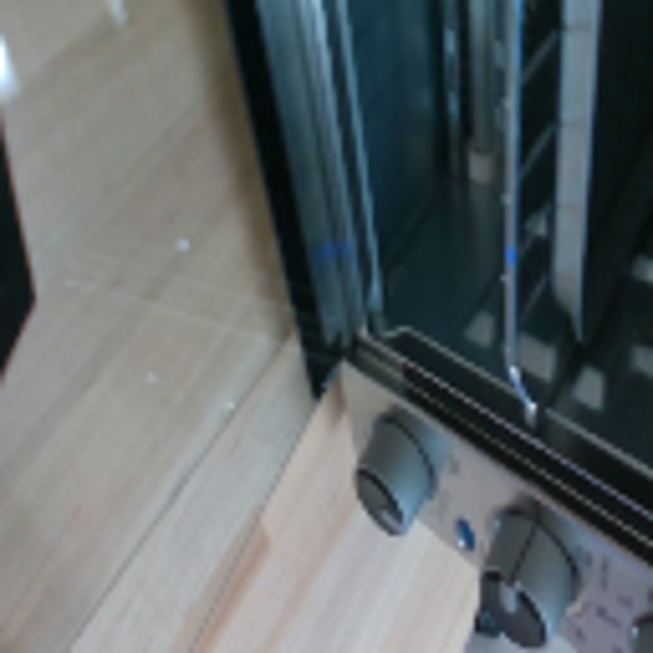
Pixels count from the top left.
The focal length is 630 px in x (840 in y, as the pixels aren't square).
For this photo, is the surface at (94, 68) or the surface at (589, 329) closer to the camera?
surface at (94, 68)
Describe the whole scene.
A small oven-like appliance is seen close up at a tilt, with its dark interior and metal rack visible at the upper right. Its silvery panel with grey knobs is at the lower right. Pale, wood-grained surfaces fill much of the left and bottom of the view.
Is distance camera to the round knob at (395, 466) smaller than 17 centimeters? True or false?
false
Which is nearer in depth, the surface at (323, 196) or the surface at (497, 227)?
surface at (323, 196)
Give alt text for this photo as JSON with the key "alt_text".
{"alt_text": "Tilted, blurry close-up of an open appliance with a dark interior and a control panel, beside a pale wooden surface"}
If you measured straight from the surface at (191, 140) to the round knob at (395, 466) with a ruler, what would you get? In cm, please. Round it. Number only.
14
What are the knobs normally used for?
Adjusting the appliance's settings
